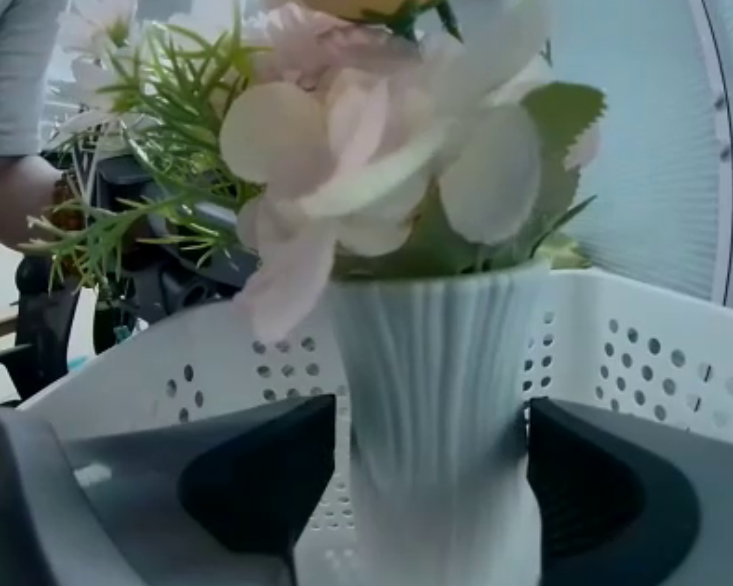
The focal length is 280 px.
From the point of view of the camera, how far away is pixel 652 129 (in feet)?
1.267

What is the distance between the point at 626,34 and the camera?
36.1 cm

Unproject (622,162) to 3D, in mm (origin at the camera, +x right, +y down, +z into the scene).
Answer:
(722, -376, 542)

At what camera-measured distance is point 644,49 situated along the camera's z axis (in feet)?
1.042

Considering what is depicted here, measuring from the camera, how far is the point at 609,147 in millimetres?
597

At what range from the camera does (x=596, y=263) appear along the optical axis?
2.558 feet

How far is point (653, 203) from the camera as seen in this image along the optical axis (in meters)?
0.436

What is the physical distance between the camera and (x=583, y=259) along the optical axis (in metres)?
0.810

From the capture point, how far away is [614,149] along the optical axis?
22.29 inches

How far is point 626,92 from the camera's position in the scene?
17.54 inches
